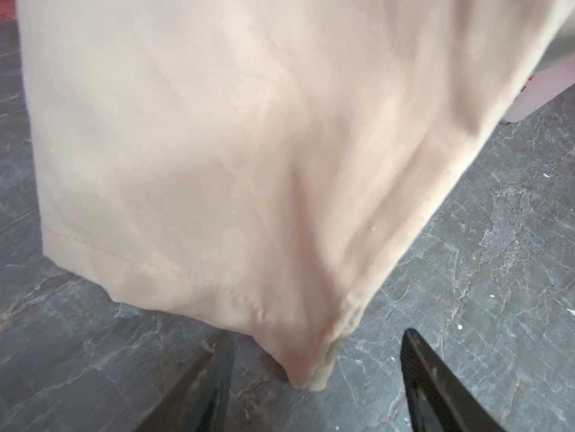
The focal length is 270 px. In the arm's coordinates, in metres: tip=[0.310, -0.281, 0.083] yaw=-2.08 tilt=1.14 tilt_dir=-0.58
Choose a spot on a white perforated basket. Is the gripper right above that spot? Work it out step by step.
White perforated basket: at (548, 80)
Going straight down, the gripper lands at: (296, 375)
Gap right in the image ~ 0.233 m
Gap up in the image ~ 0.219 m
Image right, in the arm's axes = (cos(yaw), sin(yaw)) = (cos(-2.08), sin(-2.08)) = (-0.487, -0.873)
Image up, in the arm's axes = (-sin(yaw), cos(yaw)) = (0.873, -0.487)
Move = gap right * image right + gap up * image up = 0.233 * (-0.487, -0.873) + 0.219 * (0.873, -0.487) = (0.078, -0.310) m
Target = tip + move = (0.310, -0.281) + (0.078, -0.310) = (0.388, -0.591) m
Length of the move = sqrt(0.078**2 + (-0.310)**2) = 0.320 m
Lined up (within 0.02 m)? 0.320 >= 0.02, so no
